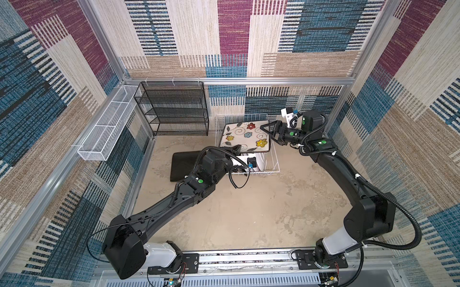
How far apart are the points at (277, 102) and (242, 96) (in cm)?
22.1
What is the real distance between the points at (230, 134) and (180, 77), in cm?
43.1
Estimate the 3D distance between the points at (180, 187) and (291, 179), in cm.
66.9
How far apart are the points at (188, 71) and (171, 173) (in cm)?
54.9
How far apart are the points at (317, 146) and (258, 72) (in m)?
0.55
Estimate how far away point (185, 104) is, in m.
1.11
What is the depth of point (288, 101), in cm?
110.9
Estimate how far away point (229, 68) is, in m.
0.93
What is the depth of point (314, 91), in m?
1.05
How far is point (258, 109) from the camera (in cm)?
114.5
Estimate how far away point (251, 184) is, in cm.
99.1
